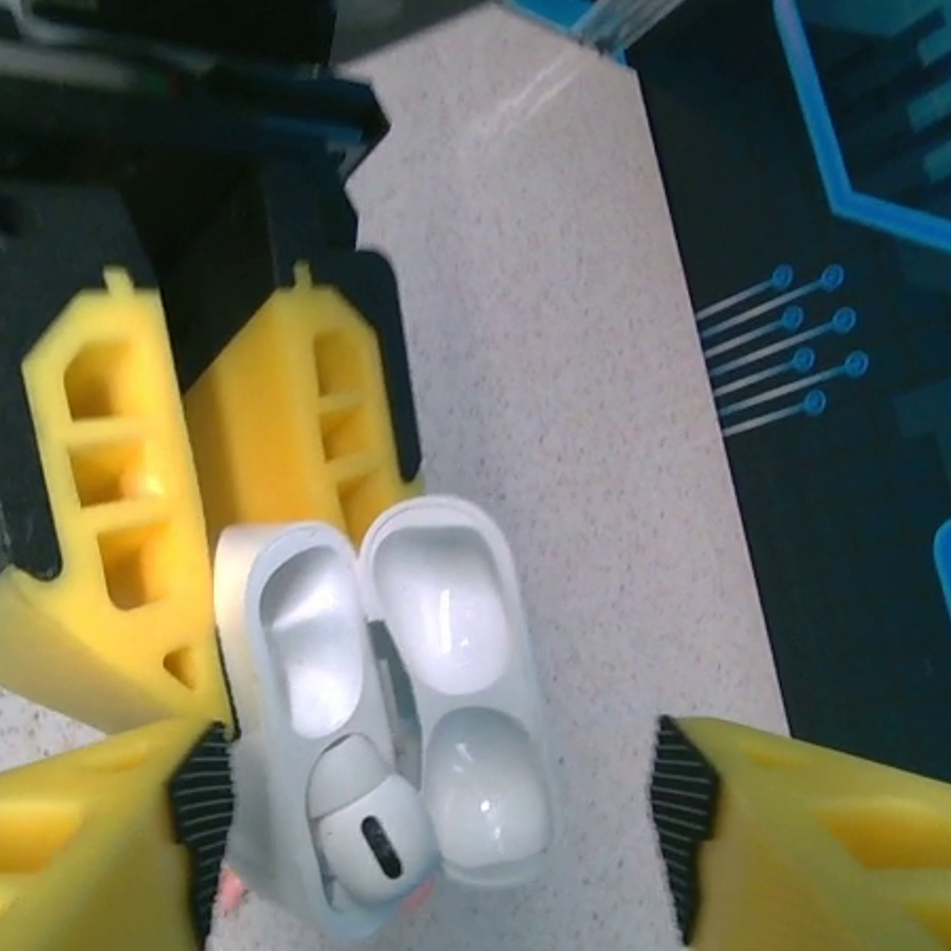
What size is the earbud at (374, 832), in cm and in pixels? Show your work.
Physical size ≈ 2.2 cm
Edges: (332, 748), (406, 896)
Apparent size = sqrt((406 - 332)^2 + (896 - 748)^2) = 165 px
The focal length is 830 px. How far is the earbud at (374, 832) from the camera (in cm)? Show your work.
Distance from the camera = focal length * physical size / apparent size = 830 * 2.2 / 165 = 11.1 cm
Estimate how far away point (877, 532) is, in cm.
61.7
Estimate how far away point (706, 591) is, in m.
0.649
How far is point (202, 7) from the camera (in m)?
0.088
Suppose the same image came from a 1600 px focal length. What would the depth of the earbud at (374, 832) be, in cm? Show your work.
Distance from the camera = focal length * physical size / apparent size = 1600 * 2.2 / 165 = 21.3 cm
